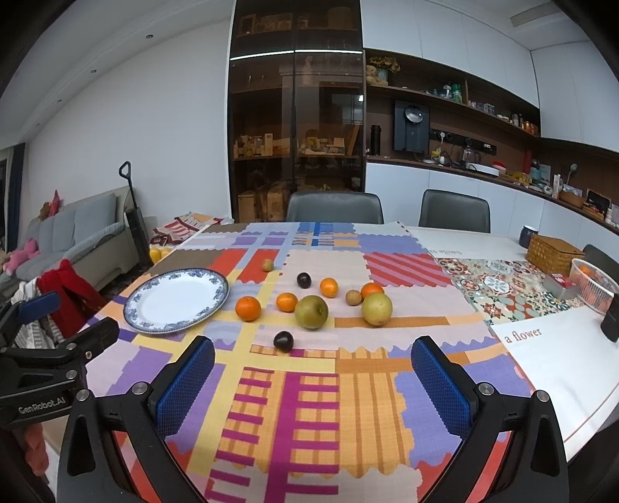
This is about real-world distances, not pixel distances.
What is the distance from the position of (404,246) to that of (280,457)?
60.9cm

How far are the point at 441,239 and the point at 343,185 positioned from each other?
93.7 cm

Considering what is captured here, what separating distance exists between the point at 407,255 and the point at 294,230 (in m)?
0.36

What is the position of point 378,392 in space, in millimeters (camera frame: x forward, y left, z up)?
(241, -75, -145)

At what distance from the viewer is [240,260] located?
1.842ft

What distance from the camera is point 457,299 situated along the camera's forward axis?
40.3 cm

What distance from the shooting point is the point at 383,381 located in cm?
25.5

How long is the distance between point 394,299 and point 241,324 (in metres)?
0.27

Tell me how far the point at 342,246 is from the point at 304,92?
1.11 meters

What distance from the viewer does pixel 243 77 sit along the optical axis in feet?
3.60

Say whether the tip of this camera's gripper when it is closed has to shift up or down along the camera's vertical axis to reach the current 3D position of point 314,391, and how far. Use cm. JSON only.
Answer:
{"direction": "down", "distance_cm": 10.5}

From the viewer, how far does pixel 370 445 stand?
181mm

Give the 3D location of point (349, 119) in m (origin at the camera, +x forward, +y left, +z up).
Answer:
(1.248, -0.217, 0.899)

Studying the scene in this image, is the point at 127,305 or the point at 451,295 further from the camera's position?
the point at 451,295

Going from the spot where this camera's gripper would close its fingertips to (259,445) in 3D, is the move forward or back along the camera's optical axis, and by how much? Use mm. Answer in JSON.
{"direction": "forward", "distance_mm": 52}

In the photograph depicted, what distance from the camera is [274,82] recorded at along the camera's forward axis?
43.91 inches

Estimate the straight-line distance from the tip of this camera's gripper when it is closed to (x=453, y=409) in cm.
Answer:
8.4

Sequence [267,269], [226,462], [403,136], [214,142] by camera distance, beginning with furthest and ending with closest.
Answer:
1. [214,142]
2. [403,136]
3. [267,269]
4. [226,462]

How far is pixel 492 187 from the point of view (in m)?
1.18

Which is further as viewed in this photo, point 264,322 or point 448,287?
point 448,287

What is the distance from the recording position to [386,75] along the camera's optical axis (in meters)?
1.17

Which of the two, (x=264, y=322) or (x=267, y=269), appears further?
(x=267, y=269)

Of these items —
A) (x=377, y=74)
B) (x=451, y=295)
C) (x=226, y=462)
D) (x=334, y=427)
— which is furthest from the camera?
(x=377, y=74)

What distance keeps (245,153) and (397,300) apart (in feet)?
4.60

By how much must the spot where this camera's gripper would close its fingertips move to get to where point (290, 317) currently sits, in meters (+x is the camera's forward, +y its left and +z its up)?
(0.239, 0.037, -0.044)

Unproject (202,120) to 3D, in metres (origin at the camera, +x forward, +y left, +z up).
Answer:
(1.450, 0.863, 1.129)

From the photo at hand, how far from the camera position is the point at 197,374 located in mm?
87
